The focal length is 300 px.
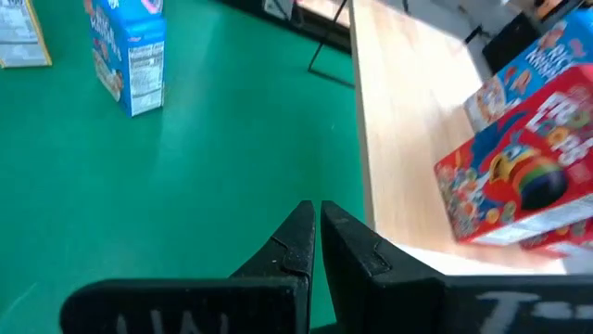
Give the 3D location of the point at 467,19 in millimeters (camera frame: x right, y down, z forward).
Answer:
(1923, -1623, 3319)

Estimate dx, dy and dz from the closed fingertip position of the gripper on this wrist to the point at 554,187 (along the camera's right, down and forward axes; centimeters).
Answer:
(14.2, -0.5, 6.6)

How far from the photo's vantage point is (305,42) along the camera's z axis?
1.811 feet

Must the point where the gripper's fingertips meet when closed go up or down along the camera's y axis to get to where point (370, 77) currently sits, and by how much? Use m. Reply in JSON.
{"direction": "up", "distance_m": 0.108}

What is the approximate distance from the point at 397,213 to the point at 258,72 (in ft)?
1.073

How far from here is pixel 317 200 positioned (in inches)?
15.02

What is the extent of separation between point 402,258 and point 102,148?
336 millimetres

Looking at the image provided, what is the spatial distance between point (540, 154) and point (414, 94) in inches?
6.13

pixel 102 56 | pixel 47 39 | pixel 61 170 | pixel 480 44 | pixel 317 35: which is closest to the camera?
pixel 61 170

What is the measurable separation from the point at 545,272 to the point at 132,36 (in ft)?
1.329

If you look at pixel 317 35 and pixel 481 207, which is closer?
pixel 481 207

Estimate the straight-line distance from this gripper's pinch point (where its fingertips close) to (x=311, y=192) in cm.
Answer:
27.6

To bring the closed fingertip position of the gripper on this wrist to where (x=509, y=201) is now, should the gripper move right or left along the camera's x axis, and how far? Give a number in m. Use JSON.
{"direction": "right", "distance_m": 0.131}

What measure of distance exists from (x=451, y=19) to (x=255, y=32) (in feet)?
11.119

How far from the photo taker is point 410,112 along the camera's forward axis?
29.9 cm

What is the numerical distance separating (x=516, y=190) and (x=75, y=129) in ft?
1.298

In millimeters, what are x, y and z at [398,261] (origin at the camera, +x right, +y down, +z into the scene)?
(22, 20, 64)

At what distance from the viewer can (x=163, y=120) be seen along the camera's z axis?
0.359 meters

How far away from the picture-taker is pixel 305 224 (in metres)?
0.084

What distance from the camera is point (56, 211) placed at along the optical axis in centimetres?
26.8

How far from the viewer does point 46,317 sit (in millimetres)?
229

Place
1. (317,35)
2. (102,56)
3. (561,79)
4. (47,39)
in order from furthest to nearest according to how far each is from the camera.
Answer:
(317,35) → (47,39) → (102,56) → (561,79)

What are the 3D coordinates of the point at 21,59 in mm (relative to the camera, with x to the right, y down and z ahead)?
(-290, -112, 317)

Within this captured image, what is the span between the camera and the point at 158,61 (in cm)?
30.2

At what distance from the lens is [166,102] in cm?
37.2

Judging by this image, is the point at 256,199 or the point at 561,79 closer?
the point at 561,79
